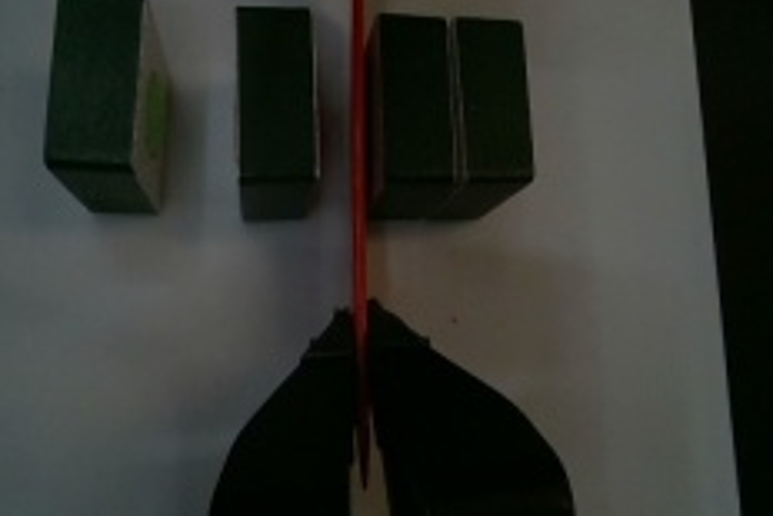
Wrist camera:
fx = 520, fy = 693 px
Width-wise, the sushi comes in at 17 mm.
